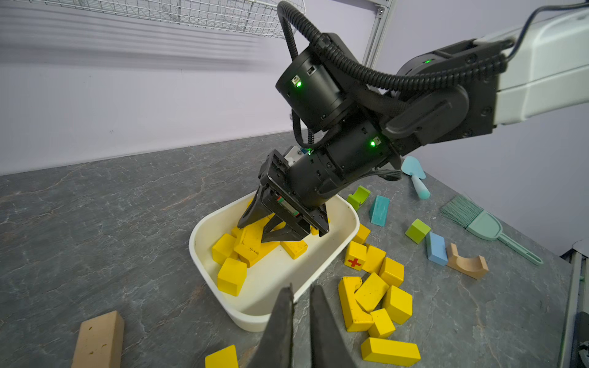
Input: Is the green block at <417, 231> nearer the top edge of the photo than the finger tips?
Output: yes
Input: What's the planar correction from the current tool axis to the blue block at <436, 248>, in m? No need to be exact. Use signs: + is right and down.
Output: (0.27, 0.20)
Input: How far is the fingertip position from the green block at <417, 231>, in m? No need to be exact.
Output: 0.40
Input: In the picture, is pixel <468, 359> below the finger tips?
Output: yes
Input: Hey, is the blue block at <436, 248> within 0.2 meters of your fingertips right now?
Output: no
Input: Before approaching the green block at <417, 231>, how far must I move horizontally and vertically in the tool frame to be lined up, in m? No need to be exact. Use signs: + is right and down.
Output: (0.24, 0.18)
